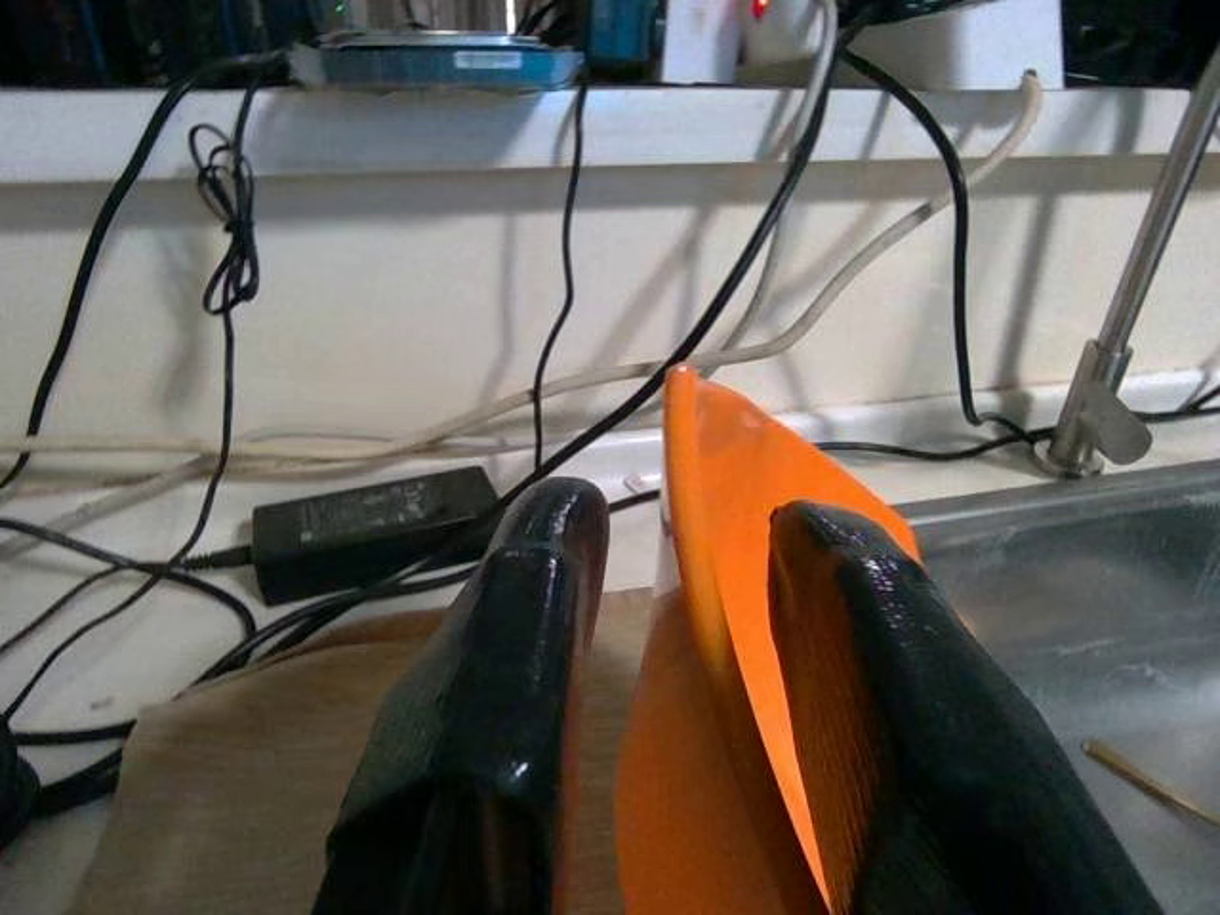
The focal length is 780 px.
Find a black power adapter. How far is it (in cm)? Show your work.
Location: (332, 542)
Opposite edges: (250, 558), (484, 514)
Apparent size = sqrt((484 - 250)^2 + (558 - 514)^2) = 238 px
Physical size: about 12.2 cm
Distance = focal length * physical size / apparent size = 780 * 12.2 / 238 = 40.0 cm
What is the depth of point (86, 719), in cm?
34.1
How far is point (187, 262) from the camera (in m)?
0.392
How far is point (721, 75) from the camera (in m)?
0.450
